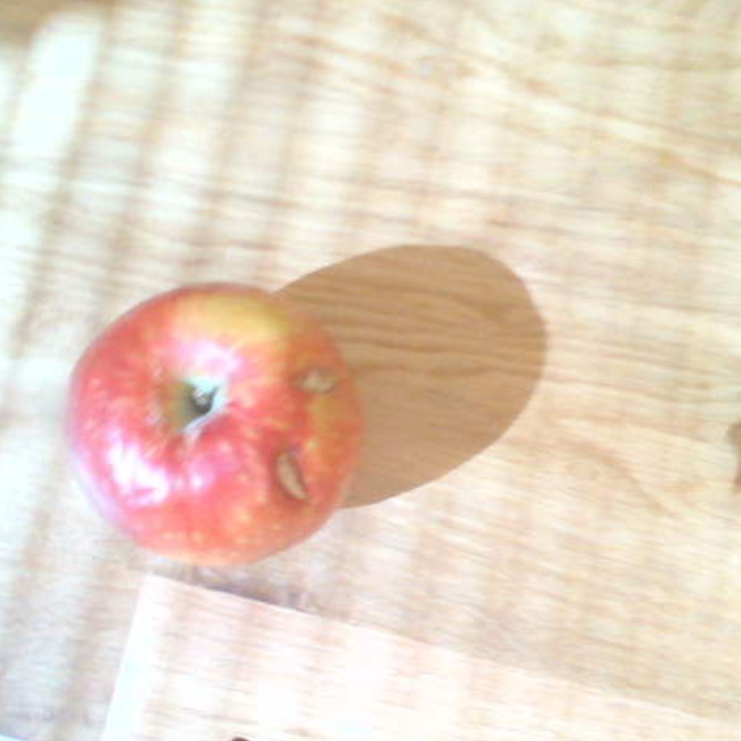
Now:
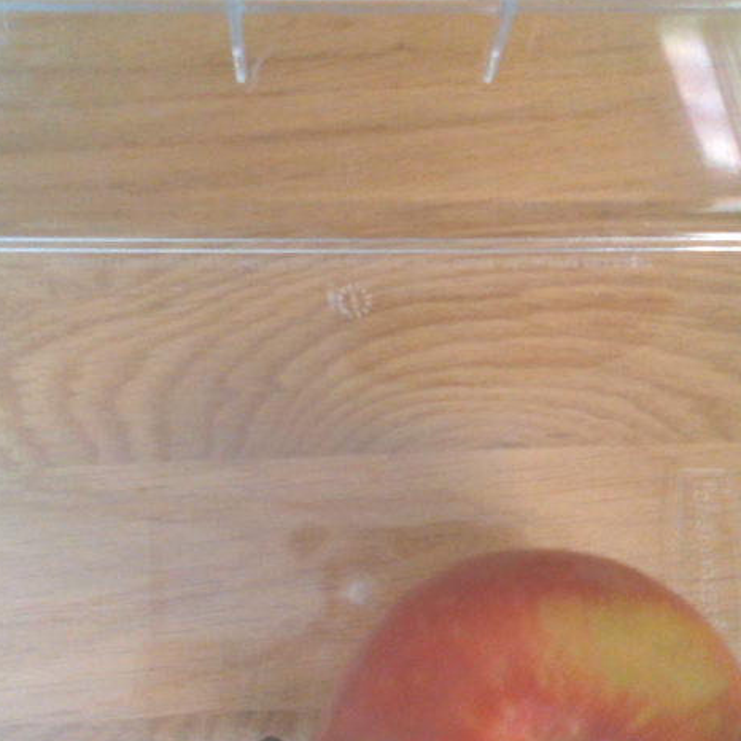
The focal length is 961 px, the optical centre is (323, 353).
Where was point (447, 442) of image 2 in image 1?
out of view
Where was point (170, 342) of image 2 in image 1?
out of view
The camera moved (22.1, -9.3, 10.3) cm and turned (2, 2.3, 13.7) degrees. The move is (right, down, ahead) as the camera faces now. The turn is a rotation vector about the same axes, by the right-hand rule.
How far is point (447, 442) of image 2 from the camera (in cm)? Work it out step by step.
Same point in image 1: out of view, so can't triangulate
Depth by eye ≈ 18.9 cm
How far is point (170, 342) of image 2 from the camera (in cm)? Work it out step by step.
Same point in image 1: out of view, so can't triangulate
Depth by eye ≈ 19.1 cm
